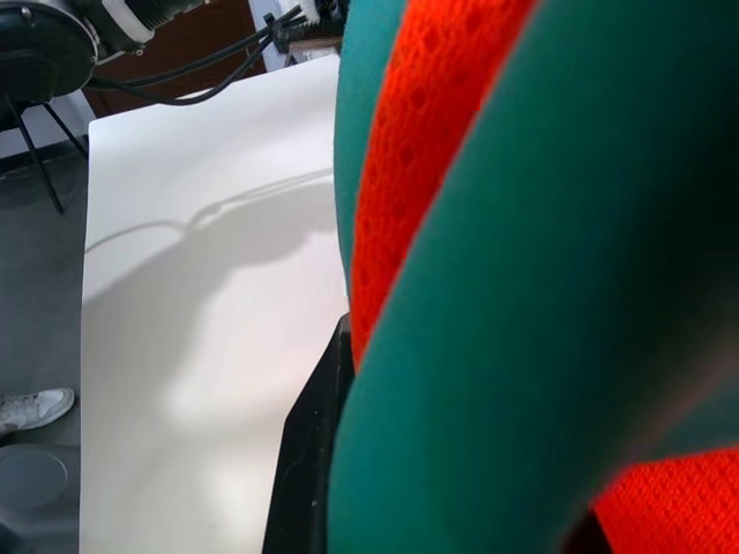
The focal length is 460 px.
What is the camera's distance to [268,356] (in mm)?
279

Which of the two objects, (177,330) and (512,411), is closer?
(512,411)

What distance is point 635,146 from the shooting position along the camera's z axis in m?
0.055

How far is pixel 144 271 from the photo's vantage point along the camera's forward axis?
14.14 inches

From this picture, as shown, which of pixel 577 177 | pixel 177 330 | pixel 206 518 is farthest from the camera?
pixel 177 330

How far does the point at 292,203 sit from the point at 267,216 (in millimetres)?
26

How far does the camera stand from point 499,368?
0.204 feet

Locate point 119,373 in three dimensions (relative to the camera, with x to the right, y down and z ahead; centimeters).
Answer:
(-15.5, 6.1, 29.0)

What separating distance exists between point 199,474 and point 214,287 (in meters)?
0.141

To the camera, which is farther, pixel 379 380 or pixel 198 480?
pixel 198 480

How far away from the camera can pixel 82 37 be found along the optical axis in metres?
0.283

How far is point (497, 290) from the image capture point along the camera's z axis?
0.199 ft

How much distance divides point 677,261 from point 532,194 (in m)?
0.023

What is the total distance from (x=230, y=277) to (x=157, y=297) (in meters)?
0.055

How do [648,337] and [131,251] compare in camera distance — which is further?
[131,251]

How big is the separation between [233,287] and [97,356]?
0.100 meters

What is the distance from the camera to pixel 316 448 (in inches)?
2.66

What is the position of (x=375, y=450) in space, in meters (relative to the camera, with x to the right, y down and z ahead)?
(0.002, 0.023, 0.061)

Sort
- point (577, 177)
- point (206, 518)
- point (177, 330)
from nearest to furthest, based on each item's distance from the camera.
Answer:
1. point (577, 177)
2. point (206, 518)
3. point (177, 330)

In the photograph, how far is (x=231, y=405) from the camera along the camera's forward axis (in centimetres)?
25.8

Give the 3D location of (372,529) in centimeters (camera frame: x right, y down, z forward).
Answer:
(0.1, 3.4, 6.1)

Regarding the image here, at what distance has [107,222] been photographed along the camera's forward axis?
0.418 meters
